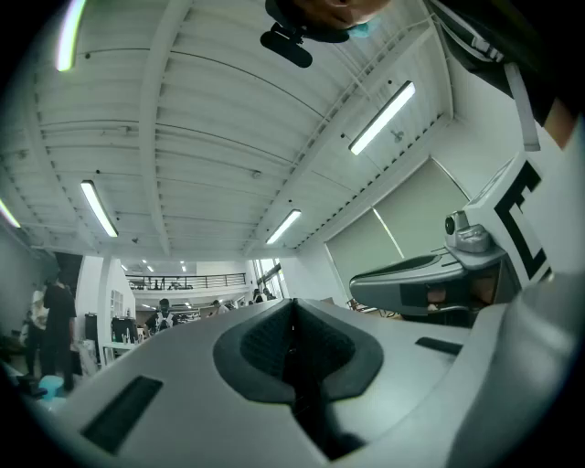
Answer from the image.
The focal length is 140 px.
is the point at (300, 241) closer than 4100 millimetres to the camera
no

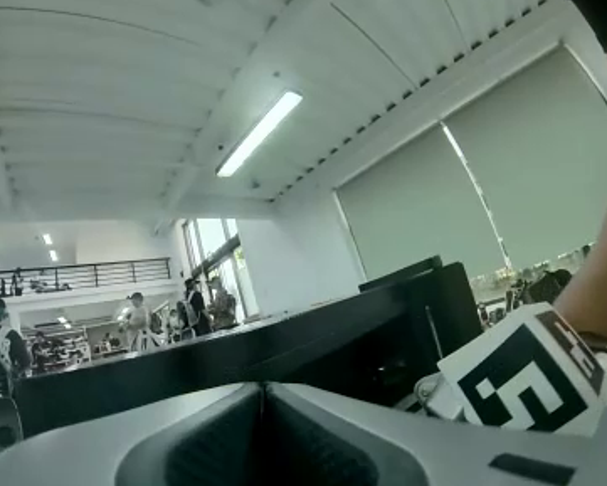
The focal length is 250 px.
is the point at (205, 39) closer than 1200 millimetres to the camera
no

